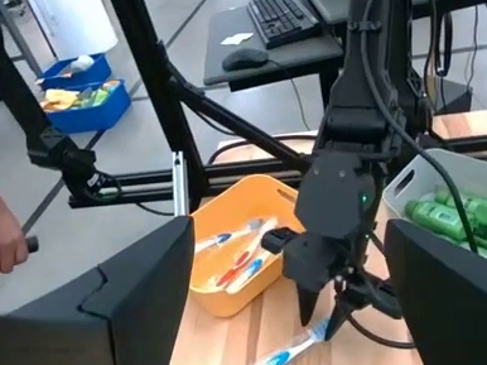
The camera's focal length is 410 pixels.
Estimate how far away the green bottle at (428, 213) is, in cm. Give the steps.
Actual span ≈ 8.5 cm
Edges: (407, 206), (463, 227)
Span in the image = √((463 - 407)² + (227 - 206)²) = 60 px
Distance = focal length · actual span / span in the image = 410 · 8.5 / 60 = 58.1 cm
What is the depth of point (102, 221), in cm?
226.0
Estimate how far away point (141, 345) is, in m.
0.071
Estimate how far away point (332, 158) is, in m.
0.366
